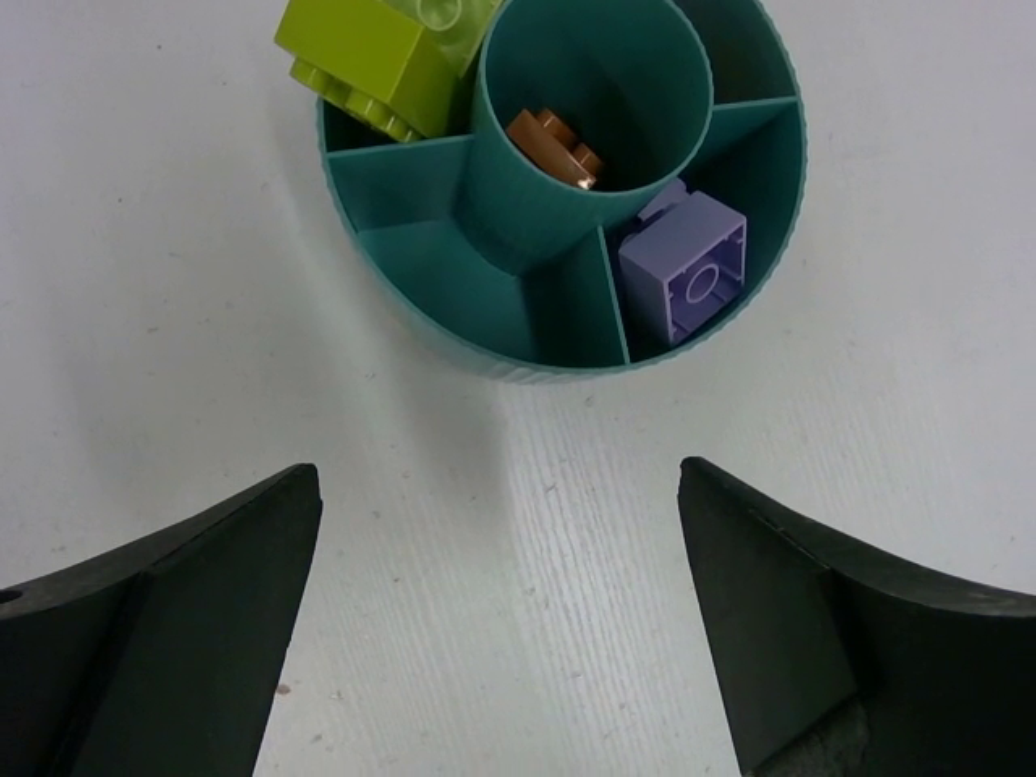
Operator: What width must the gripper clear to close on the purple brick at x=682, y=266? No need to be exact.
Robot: around 4 centimeters
